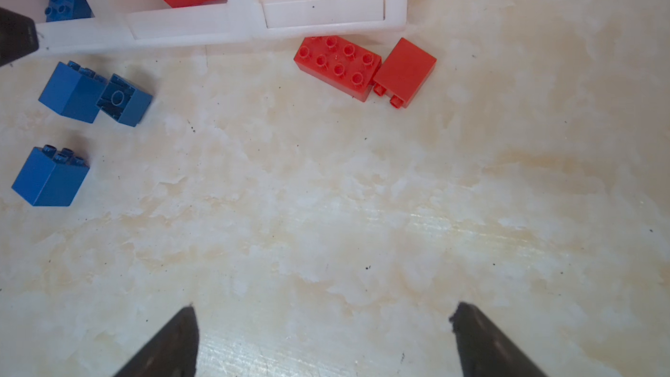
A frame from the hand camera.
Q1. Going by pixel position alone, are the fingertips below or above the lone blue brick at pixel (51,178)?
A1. In the picture, the fingertips are below the lone blue brick at pixel (51,178).

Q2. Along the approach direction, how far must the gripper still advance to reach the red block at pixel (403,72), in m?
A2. The along-axis distance from the fingertips to the red block at pixel (403,72) works out to 0.178 metres.

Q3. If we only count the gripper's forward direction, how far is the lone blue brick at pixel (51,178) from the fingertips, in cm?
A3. In the gripper's forward direction, the gap from the tips to the lone blue brick at pixel (51,178) measures 16.9 centimetres.

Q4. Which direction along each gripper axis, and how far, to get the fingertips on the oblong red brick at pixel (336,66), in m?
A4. In the end effector's frame, the offset from the fingertips to the oblong red brick at pixel (336,66) is 0.009 metres to the right, 0.029 metres up and 0.184 metres forward.

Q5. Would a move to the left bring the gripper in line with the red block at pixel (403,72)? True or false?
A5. False

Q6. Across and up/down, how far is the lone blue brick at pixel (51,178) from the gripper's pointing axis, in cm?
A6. The sideways and vertical offset from the gripper's axis to the lone blue brick at pixel (51,178) is 23.5 centimetres to the left and 5.7 centimetres down.

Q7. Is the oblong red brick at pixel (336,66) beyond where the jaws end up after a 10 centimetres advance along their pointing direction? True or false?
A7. True

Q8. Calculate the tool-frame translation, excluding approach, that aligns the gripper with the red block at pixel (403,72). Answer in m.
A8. The sideways and vertical offset from the gripper's axis to the red block at pixel (403,72) is 0.059 metres to the right and 0.027 metres up.

